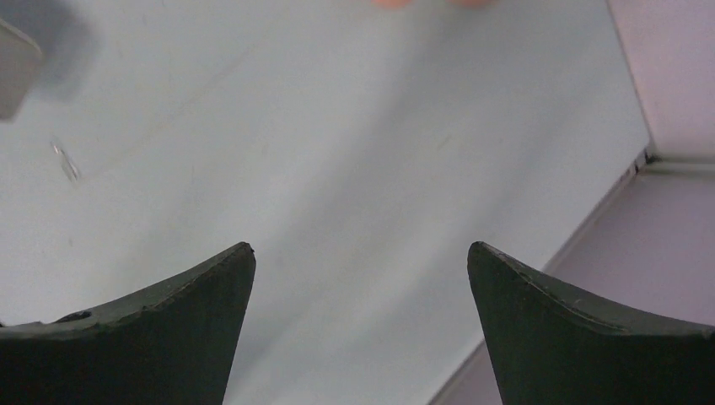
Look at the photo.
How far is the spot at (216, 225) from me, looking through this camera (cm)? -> roughly 31.5 cm
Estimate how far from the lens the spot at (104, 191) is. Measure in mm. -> roughly 277 mm
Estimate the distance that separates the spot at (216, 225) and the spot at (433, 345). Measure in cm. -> roughly 29.4 cm
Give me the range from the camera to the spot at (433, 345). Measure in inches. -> roughly 17.4 in
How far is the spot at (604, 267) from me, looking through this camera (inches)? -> roughly 21.2 in
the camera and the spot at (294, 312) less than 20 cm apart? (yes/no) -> no
